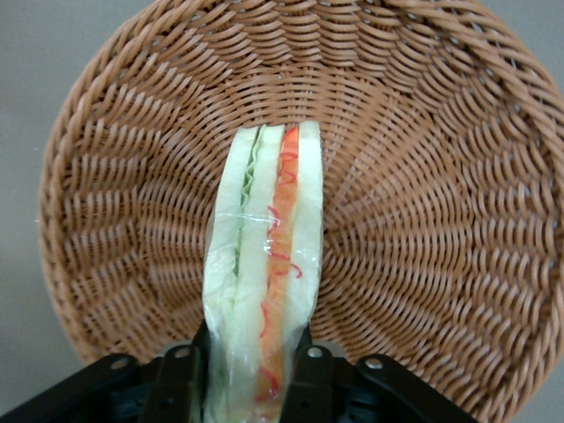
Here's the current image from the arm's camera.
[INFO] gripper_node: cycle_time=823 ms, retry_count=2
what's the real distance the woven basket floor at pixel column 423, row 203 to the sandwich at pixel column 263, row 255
11.7 cm
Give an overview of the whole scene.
A sandwich with white bread and green and orange fillings, wrapped in clear plastic, is held by a black two-sided gripper. Behind it is a round brown wicker basket with a braided rim, resting on a plain grey surface.
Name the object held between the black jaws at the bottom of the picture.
a wrapped sandwich
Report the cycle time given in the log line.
The cycle time is 823 ms.
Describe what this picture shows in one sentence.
A black gripper holds a plastic-wrapped sandwich over a round, brown woven basket.
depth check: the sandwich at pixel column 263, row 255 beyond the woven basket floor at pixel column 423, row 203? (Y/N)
N
